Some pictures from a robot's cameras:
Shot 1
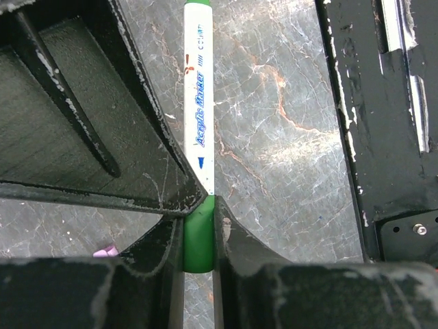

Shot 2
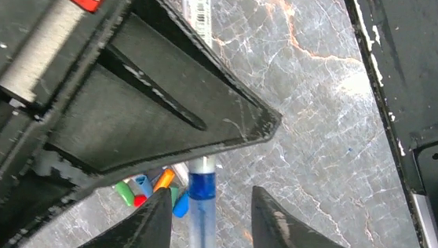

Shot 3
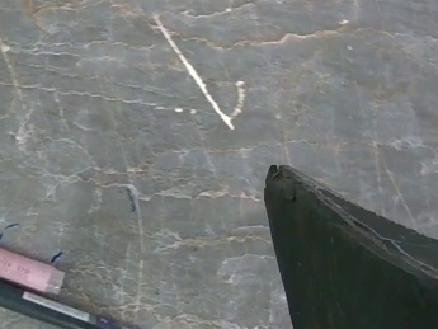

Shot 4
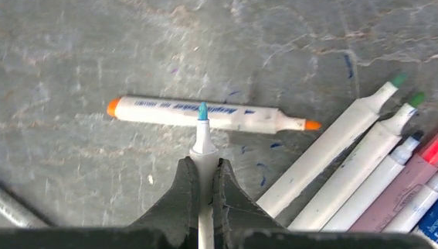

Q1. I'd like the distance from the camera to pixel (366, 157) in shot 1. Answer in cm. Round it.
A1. roughly 29 centimeters

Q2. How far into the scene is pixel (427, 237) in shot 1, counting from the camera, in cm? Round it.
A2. roughly 30 centimeters

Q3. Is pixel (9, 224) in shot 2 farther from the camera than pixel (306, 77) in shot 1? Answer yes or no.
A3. no

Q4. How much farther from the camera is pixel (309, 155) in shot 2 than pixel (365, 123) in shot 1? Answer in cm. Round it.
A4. 5 centimeters

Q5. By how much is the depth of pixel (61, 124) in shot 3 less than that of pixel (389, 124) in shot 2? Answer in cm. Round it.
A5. 6 centimeters

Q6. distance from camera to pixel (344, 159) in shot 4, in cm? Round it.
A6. roughly 16 centimeters

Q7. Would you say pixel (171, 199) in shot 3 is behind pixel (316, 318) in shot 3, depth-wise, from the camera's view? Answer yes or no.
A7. yes

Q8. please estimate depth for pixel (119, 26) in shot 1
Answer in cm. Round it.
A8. roughly 8 centimeters

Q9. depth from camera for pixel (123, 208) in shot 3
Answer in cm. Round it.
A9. roughly 25 centimeters

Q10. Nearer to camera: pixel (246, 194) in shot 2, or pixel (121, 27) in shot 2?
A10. pixel (121, 27) in shot 2

